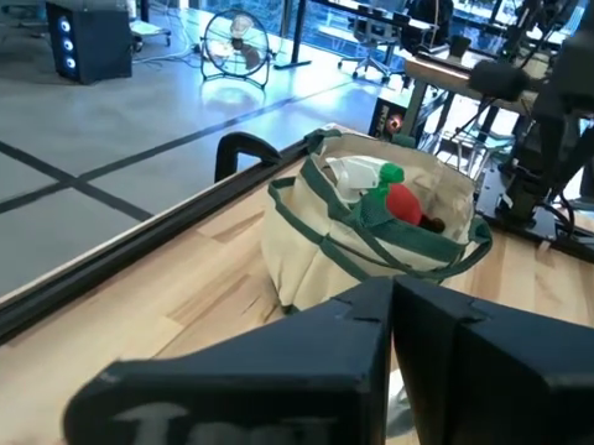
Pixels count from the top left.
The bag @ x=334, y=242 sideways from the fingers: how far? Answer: Just about 27 mm left.
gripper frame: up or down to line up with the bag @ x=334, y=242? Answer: It's down.
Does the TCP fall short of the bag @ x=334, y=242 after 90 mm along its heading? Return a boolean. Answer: True
